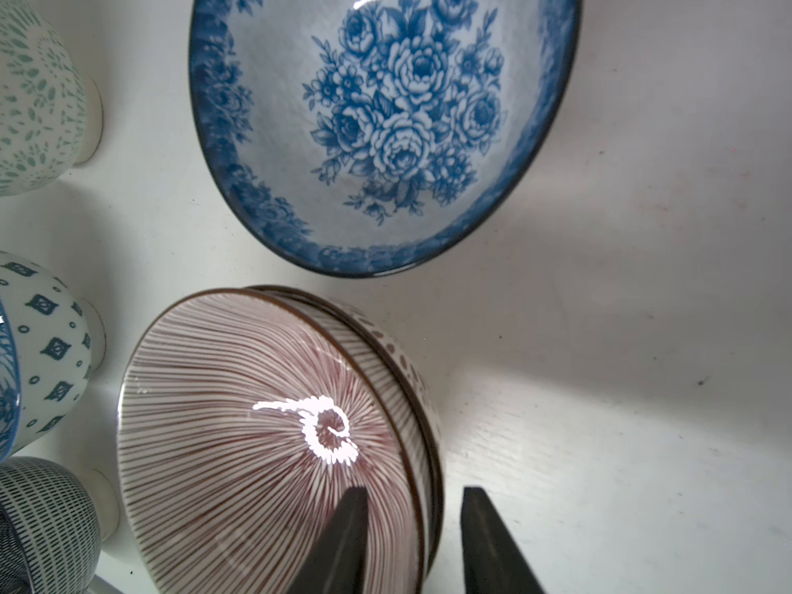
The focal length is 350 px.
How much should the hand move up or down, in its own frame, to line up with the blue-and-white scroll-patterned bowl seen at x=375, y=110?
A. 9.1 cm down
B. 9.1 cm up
B.
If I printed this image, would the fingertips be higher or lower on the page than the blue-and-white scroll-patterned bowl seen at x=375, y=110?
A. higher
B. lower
B.
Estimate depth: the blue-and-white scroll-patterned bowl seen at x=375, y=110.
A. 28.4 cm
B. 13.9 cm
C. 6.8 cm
B.
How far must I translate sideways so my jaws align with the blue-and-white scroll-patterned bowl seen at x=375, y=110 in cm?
1.4 cm to the left
